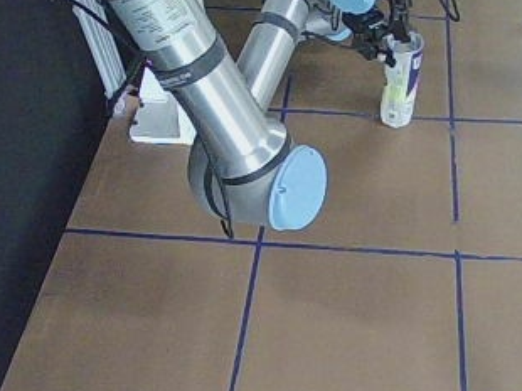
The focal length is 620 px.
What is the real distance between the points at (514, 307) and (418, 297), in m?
0.180
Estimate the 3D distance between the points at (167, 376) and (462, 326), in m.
0.536
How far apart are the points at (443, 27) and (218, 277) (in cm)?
96.2
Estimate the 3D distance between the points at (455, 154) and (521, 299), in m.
0.391
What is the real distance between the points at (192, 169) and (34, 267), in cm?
61.4
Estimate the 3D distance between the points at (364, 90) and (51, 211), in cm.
78.1
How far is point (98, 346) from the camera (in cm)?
112.0
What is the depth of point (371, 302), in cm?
117.3
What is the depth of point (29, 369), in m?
1.091
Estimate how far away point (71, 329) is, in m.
1.134
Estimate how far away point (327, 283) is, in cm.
119.2
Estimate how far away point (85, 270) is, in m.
1.214
